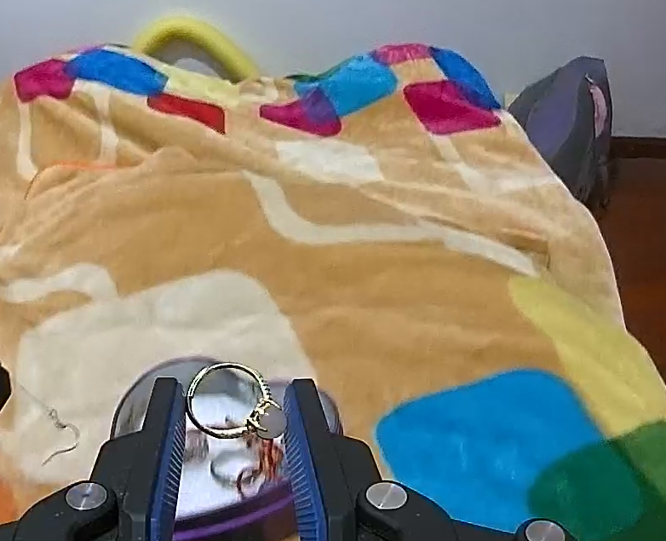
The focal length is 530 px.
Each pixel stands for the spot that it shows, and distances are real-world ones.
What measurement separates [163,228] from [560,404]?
0.276m

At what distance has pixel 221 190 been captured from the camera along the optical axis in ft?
1.254

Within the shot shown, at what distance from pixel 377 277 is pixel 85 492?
264 millimetres

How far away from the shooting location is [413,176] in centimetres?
58.7

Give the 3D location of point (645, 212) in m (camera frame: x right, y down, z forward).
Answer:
(0.961, -0.167, 1.391)

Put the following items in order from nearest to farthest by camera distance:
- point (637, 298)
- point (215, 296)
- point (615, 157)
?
point (215, 296) → point (637, 298) → point (615, 157)

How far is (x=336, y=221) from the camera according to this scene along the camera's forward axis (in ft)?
1.198

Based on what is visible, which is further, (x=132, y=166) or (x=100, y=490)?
(x=132, y=166)

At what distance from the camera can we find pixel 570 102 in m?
1.251

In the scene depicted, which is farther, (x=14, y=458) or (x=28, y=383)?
(x=28, y=383)

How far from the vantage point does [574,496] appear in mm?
198

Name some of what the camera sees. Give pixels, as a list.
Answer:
- gold ring (235, 407)

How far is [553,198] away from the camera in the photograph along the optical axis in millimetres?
530

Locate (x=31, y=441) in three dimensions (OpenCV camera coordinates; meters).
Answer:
(-0.155, 0.092, 0.234)

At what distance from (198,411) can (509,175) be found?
0.468 m

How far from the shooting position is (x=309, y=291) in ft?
1.048

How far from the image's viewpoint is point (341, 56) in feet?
4.648

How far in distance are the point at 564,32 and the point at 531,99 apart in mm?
277
